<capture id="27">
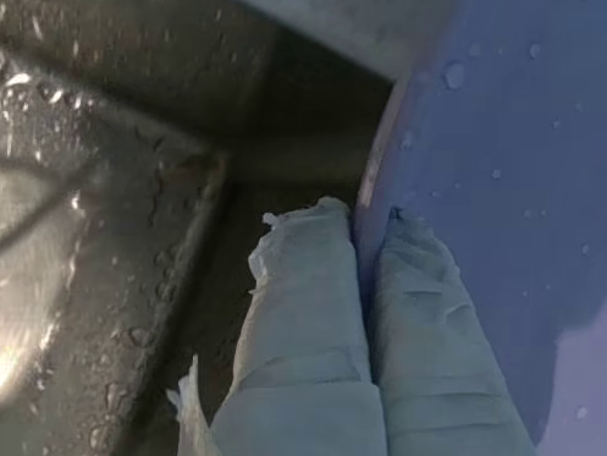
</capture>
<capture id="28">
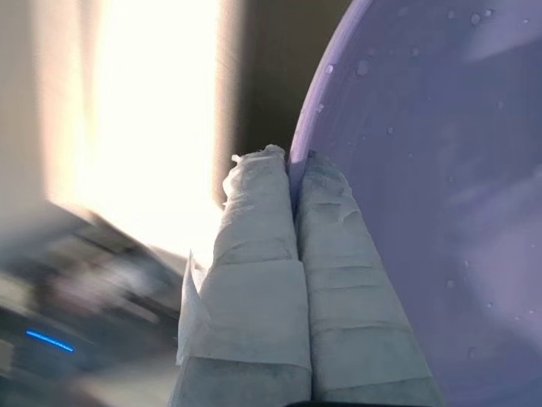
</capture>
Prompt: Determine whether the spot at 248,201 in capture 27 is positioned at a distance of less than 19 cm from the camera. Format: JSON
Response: {"result": false}

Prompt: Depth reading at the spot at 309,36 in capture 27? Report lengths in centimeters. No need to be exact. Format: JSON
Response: {"result_cm": 20}

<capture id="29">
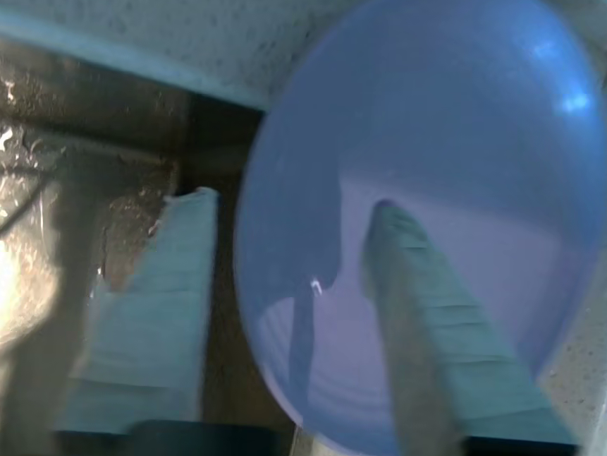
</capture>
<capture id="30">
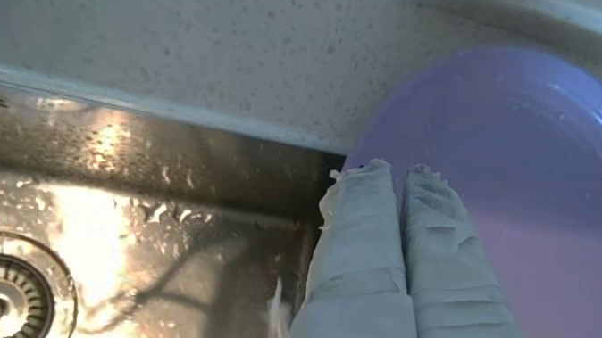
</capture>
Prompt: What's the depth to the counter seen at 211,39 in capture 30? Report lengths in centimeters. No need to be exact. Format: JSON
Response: {"result_cm": 29}

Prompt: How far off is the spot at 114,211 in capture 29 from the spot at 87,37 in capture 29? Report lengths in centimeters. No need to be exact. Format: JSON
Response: {"result_cm": 25}

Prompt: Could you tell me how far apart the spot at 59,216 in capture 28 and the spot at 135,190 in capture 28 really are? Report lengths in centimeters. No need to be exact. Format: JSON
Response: {"result_cm": 11}

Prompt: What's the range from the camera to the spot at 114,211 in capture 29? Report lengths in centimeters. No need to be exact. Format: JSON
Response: {"result_cm": 36}

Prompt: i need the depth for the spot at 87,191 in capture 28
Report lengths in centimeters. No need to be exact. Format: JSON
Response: {"result_cm": 52}

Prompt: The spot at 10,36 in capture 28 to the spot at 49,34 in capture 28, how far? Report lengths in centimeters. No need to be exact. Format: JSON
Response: {"result_cm": 4}

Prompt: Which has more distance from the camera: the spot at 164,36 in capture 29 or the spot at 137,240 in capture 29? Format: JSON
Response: {"result": "spot at 137,240 in capture 29"}

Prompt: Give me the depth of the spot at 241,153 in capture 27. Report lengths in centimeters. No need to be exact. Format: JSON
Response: {"result_cm": 41}

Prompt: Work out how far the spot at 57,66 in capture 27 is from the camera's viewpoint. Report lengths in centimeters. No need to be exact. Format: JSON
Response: {"result_cm": 39}

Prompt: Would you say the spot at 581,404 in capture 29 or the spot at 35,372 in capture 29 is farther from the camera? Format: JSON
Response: {"result": "spot at 35,372 in capture 29"}

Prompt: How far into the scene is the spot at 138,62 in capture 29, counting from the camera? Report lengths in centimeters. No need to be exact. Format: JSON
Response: {"result_cm": 15}

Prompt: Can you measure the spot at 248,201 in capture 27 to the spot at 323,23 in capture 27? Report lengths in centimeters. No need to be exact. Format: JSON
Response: {"result_cm": 21}

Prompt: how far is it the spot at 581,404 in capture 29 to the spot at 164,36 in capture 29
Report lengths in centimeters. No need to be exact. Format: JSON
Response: {"result_cm": 29}

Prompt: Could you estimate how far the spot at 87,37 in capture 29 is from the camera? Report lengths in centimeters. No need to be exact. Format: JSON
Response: {"result_cm": 13}

